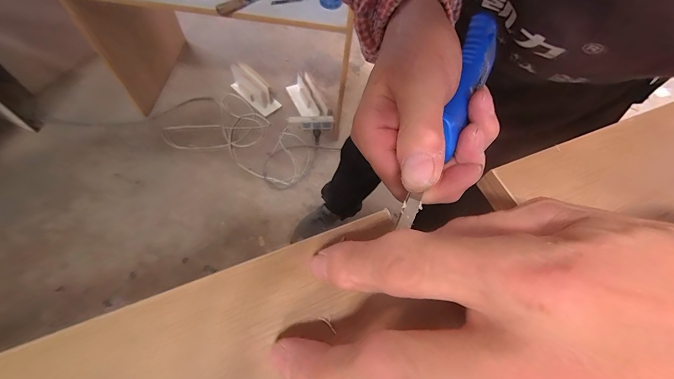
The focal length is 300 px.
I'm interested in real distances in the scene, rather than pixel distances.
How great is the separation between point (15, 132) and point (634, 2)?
1.86 meters

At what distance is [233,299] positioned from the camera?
131mm

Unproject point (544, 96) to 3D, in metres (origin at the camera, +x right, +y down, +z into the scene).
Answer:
(0.268, -0.121, 0.394)

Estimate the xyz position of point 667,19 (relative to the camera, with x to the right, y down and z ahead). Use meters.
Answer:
(0.181, -0.093, 0.167)

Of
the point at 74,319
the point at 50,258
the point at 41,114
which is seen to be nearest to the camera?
the point at 74,319

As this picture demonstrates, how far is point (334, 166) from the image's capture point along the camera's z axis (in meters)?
1.16

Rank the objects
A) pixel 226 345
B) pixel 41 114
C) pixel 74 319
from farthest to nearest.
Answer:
pixel 41 114
pixel 74 319
pixel 226 345

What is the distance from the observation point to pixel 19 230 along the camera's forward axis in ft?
3.47

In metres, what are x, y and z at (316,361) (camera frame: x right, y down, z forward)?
(-0.007, 0.058, 0.103)

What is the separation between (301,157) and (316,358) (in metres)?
1.11

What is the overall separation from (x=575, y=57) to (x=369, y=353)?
0.865 feet

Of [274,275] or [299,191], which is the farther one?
[299,191]

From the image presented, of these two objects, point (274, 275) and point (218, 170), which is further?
point (218, 170)

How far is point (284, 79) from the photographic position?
1.34 m

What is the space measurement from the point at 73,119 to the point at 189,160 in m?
0.64

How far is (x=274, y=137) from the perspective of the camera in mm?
1236

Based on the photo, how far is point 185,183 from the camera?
3.847ft

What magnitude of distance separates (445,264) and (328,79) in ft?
4.15

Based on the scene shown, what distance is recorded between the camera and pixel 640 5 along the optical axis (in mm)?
167

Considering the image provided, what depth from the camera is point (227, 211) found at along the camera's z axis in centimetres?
112.2

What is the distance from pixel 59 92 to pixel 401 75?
1735 millimetres

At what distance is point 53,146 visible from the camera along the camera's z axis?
1.25 m

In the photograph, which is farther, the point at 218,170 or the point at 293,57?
the point at 293,57
